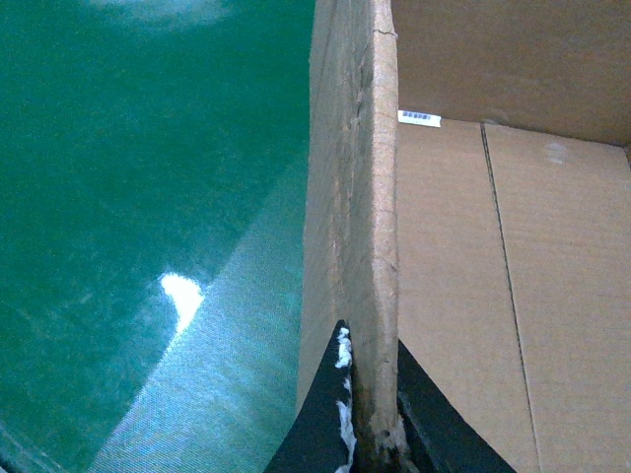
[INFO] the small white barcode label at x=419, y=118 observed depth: 0.345 metres
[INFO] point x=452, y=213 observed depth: 0.312 metres
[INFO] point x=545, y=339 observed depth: 0.277 metres
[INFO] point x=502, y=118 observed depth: 0.347 metres
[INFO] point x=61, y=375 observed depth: 0.243 metres
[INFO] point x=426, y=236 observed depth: 0.299 metres
